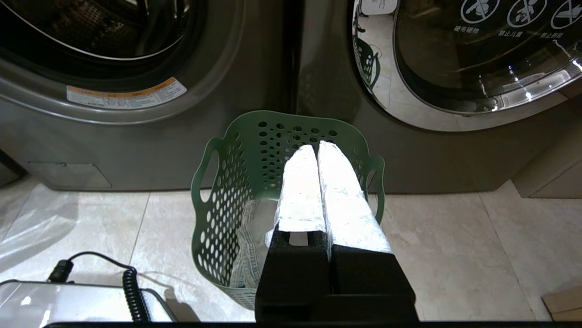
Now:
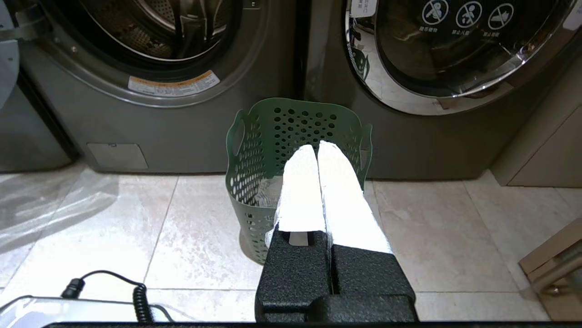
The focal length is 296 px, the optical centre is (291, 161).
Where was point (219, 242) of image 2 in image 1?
[198, 279]
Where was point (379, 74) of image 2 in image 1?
[393, 83]
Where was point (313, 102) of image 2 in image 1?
[307, 117]
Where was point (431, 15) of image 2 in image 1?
[473, 11]
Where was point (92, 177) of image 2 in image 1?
[46, 196]
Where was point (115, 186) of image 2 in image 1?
[74, 207]
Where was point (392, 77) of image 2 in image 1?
[408, 88]
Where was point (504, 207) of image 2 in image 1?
[525, 225]
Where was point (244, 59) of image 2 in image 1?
[216, 64]
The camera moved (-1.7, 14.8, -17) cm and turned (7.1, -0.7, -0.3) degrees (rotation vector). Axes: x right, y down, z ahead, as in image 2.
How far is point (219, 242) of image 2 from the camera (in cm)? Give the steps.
In image 1: (198, 279)
Lens distortion: small
With the camera's turn undone = (198, 279) rotated by (-7.1, 0.7, 0.3) degrees = (196, 323)
Shift in y = 323 - 242 = 81 px
Pixels from centre = 323 - 161 = 162 px
Depth = (focal length * move down - pixels from centre * move ahead) / shift = (296 * 14.8 - 162 * (-17)) / 81 = (4380.8 - (-2754)) / 81 = 7134.8 / 81 = 88.1 cm
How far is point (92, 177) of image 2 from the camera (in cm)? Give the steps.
In image 1: (46, 196)
Lens distortion: small
With the camera's turn undone = (46, 196) rotated by (-7.1, 0.7, 0.3) degrees = (46, 232)
Shift in y = 232 - 177 = 55 px
Pixels from centre = 232 - 161 = 71 px
Depth = (focal length * move down - pixels from centre * move ahead) / shift = (296 * 14.8 - 71 * (-17)) / 55 = (4380.8 - (-1207)) / 55 = 5587.8 / 55 = 101.6 cm
